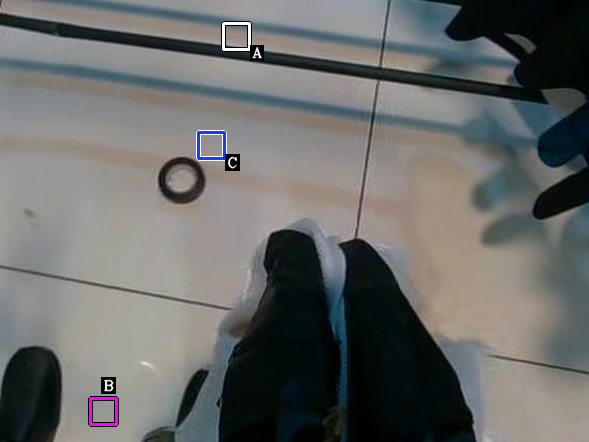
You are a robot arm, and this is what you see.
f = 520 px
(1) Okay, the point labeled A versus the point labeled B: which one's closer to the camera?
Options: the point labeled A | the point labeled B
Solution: the point labeled B
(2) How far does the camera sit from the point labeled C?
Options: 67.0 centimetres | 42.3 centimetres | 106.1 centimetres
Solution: 67.0 centimetres
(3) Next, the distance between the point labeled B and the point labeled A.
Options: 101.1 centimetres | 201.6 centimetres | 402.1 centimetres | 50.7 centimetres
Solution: 50.7 centimetres
